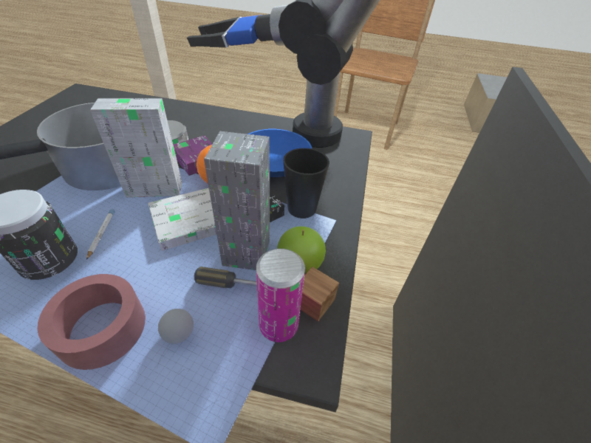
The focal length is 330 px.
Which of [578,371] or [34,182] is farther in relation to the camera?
[34,182]

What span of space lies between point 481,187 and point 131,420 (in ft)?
3.89

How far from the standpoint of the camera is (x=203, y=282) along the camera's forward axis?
0.47 m

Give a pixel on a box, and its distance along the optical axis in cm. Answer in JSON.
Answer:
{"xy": [240, 196], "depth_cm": 40.9}

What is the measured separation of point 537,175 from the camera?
0.52 m

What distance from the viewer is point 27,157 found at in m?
0.69

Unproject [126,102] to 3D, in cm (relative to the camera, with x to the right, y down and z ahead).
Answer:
(-26.2, -18.4, 51.2)

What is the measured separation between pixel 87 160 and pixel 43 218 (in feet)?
0.57

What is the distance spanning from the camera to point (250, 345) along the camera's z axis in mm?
429

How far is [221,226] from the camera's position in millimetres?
451

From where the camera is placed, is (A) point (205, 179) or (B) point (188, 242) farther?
(A) point (205, 179)

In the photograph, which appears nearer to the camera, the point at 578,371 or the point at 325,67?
the point at 578,371

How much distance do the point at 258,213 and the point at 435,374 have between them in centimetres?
62.7

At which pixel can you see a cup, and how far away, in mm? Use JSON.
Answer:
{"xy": [304, 184], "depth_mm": 533}

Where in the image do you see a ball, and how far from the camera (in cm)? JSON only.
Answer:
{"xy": [175, 325], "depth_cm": 40.0}

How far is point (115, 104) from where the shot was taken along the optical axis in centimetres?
50.7

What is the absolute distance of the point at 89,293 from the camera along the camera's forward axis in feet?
1.43

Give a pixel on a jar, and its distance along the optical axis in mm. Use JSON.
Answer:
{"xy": [33, 235], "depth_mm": 430}

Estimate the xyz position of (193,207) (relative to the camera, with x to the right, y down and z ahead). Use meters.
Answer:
(-0.177, -0.024, 0.575)

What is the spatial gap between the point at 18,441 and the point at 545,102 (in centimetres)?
156.0

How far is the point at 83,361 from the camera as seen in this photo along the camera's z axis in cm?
38.1
